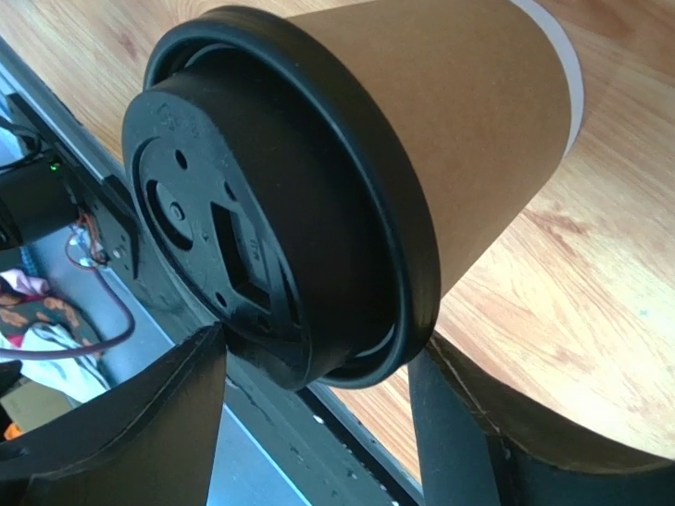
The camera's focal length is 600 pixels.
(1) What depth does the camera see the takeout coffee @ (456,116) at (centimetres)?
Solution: 11.8 cm
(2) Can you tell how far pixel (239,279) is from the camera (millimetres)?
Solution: 126 mm
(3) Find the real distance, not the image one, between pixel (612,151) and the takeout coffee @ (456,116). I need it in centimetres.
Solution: 7.2 cm
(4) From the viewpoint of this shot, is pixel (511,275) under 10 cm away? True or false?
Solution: False
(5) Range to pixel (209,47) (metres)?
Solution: 0.118 m
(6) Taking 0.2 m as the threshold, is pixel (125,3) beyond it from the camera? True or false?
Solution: True
